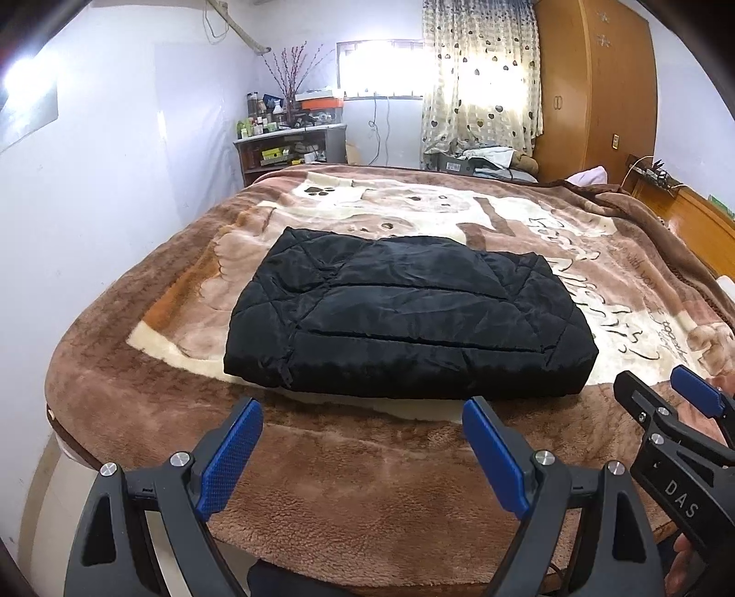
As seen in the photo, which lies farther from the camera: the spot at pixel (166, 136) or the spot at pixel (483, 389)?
The farther one is the spot at pixel (166, 136).

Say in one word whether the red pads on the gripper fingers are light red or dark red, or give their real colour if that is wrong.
Blue

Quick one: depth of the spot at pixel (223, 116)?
About 136.5 cm from the camera.

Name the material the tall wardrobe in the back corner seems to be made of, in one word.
Wood

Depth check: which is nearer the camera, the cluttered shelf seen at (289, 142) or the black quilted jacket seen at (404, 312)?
The black quilted jacket is closest.

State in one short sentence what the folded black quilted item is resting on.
The folded black quilted item is on a fluffy brown and beige blanket.

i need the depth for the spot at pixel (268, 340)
31.2 cm, roughly.

